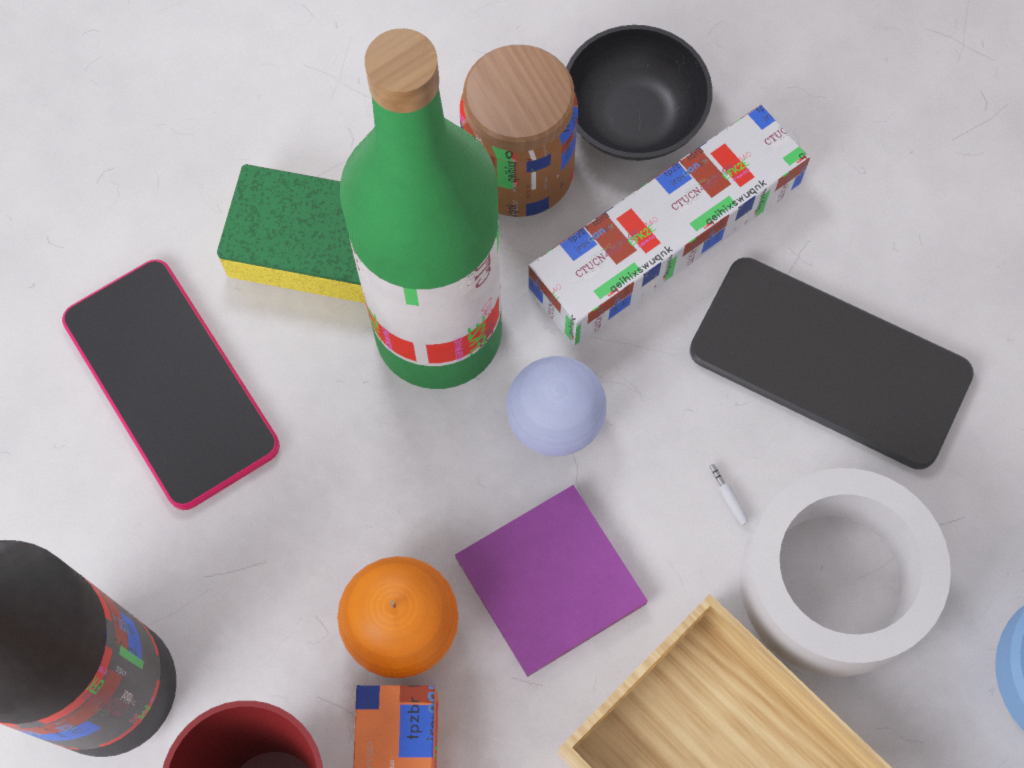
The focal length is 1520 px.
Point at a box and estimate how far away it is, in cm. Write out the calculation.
Position in the image: (667, 224)
Edges: (545, 310), (789, 136)
Size in the image = √((789 − 545)² + (310 − 136)²) = 300 px
Physical size ≈ 17.9 cm
Depth = focal length × physical size / size in the image = 1520 × 17.9 / 300 = 90.7 cm
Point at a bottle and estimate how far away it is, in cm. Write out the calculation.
Position in the image: (423, 223)
Edges: (343, 211), (497, 205)
Size in the image = √((497 − 343)² + (211 − 205)²) = 154 px
Physical size ≈ 7.3 cm
Depth = focal length × physical size / size in the image = 1520 × 7.3 / 154 = 72.1 cm
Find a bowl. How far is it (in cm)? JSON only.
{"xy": [639, 92], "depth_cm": 95.3}
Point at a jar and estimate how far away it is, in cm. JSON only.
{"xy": [523, 125], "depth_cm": 84.1}
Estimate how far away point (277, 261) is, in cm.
88.3
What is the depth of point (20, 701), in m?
0.65
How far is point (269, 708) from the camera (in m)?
0.73
